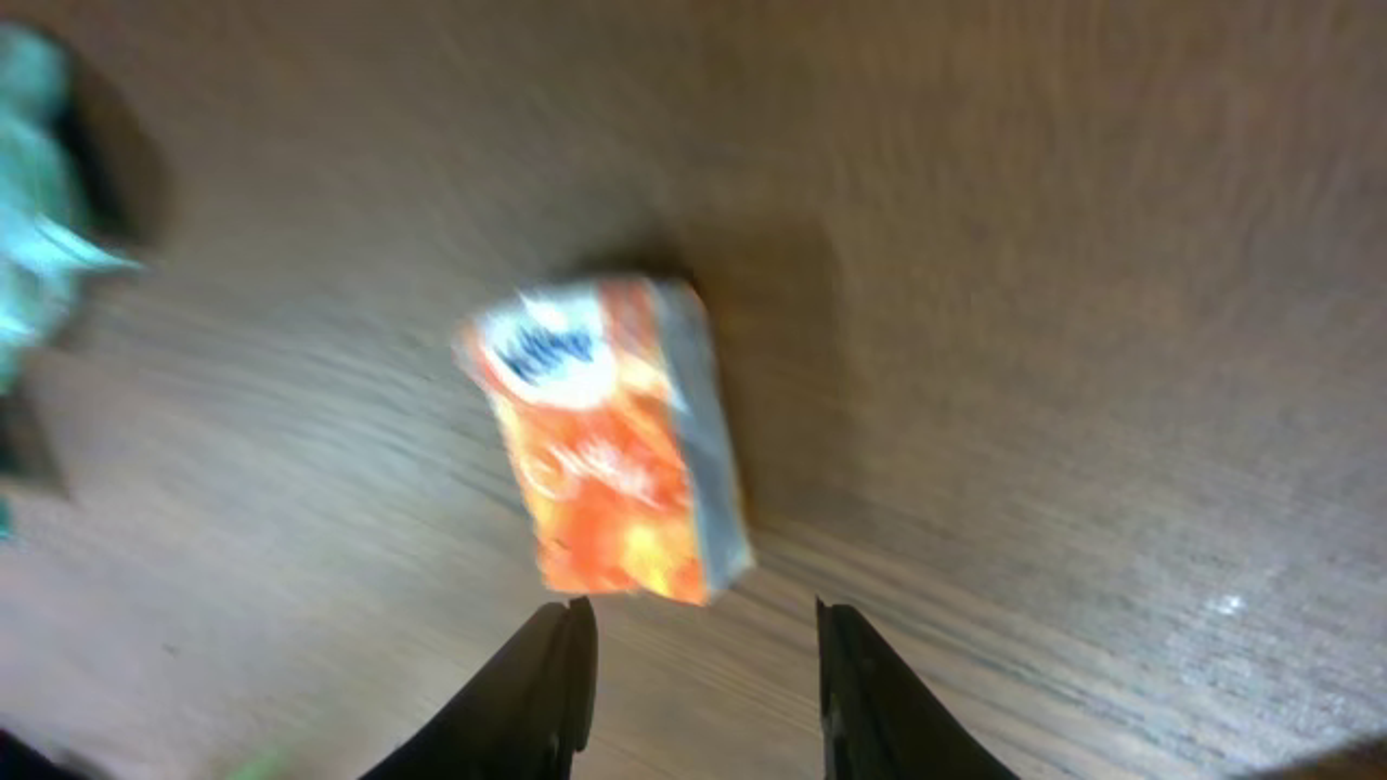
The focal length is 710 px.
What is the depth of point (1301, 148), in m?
0.113
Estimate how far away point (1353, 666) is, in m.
0.135
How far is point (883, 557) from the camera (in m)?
0.166
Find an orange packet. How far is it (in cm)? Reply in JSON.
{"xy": [586, 356], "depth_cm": 14.4}
